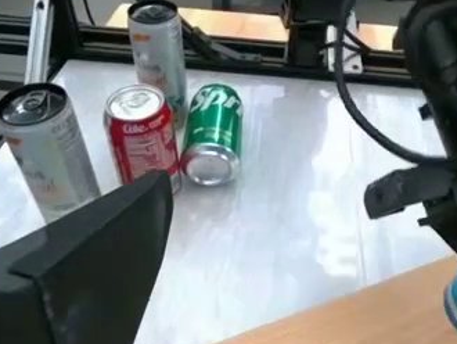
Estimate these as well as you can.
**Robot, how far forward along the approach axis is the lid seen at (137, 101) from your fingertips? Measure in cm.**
Looks like 31.9 cm.

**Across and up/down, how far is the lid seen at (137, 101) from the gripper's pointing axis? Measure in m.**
The sideways and vertical offset from the gripper's axis to the lid seen at (137, 101) is 0.155 m left and 0.079 m down.

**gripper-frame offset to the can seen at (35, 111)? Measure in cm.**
The gripper should go 21.7 cm left, 6.5 cm down and 24.9 cm forward.

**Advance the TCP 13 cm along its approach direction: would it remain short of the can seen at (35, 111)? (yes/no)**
Yes

